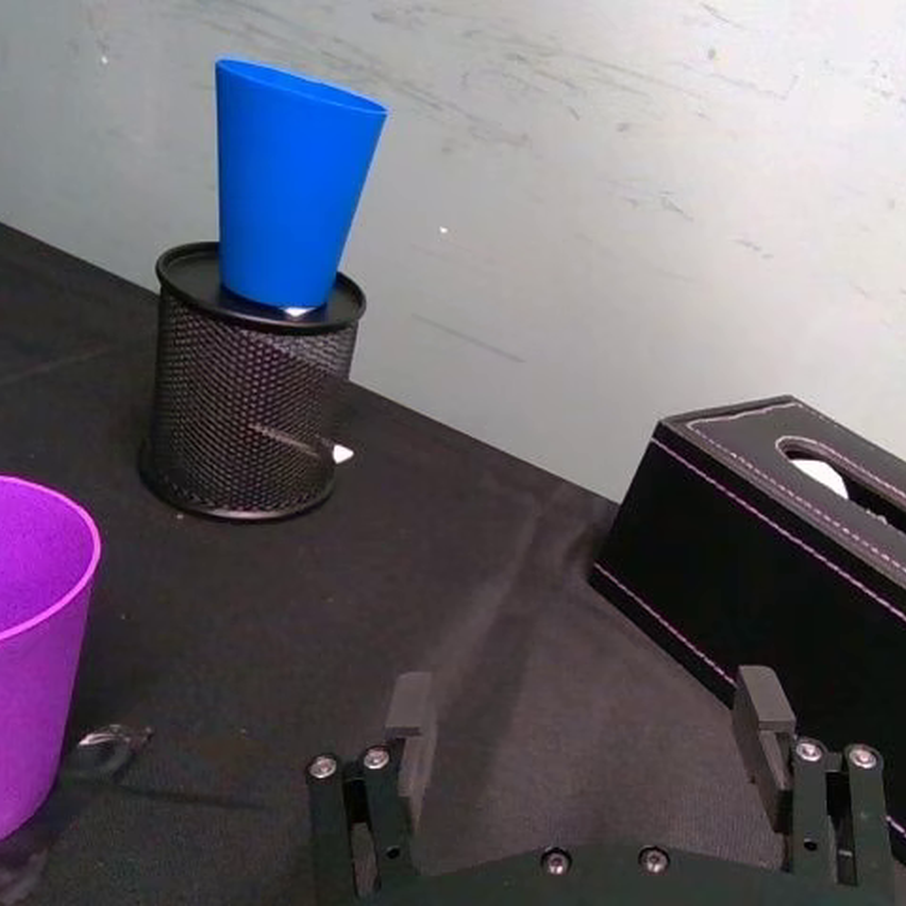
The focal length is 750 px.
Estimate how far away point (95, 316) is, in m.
0.437
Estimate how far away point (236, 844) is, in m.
0.207
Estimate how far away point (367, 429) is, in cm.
42.4
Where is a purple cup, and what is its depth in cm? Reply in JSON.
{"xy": [14, 548], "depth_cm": 19.1}
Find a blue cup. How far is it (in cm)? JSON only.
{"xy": [299, 136], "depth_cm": 25.7}
